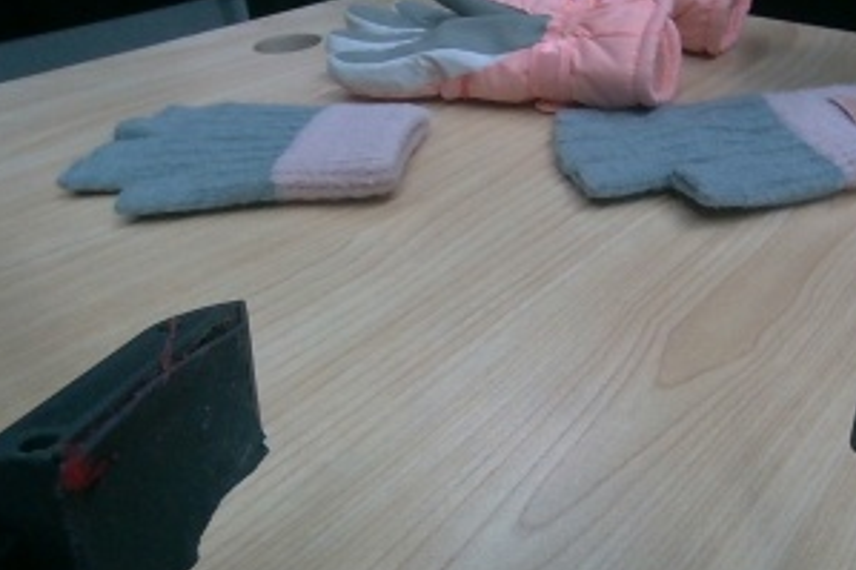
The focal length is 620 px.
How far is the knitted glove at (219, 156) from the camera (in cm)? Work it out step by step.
True size ≈ 15.8 cm
Edge pixels: (71, 165), (414, 146)
Size in pixels = sqrt((414 - 71)^2 + (165 - 146)^2) = 344 px
Depth = focal length * true size / size in pixels = 620 * 15.8 / 344 = 28.5 cm
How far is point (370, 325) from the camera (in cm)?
20.0
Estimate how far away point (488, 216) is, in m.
0.25
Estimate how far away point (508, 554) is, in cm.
13.7
